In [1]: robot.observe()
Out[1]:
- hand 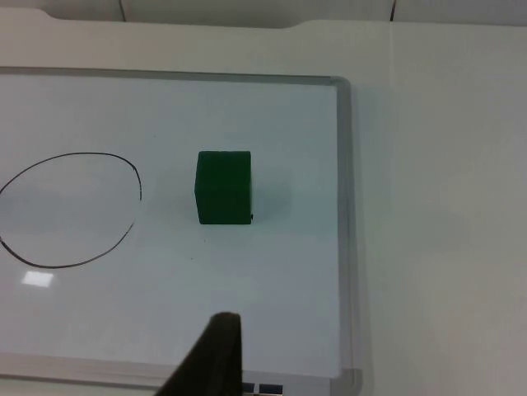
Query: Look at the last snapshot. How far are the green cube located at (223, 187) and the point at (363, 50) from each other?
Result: 32.9 centimeters
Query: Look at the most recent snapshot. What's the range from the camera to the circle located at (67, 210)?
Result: 48.7 centimeters
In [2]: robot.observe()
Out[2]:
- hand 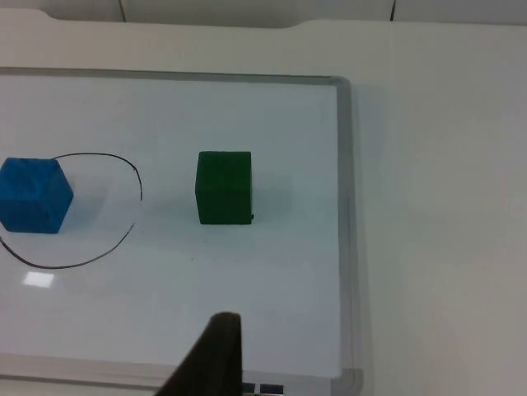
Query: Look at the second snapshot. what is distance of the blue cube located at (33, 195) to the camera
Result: 43.3 centimeters
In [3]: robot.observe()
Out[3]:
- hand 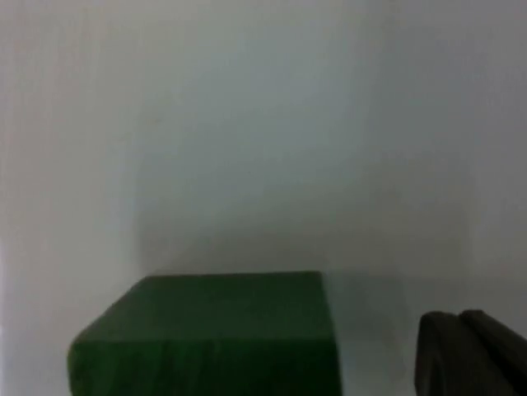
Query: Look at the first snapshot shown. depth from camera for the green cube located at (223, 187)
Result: 43.2 centimeters
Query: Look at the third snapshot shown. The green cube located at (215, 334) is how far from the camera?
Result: 9.3 centimeters
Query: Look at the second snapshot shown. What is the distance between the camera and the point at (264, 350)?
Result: 39.0 centimeters
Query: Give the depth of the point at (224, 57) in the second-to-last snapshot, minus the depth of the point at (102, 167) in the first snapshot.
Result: 12.7 centimeters
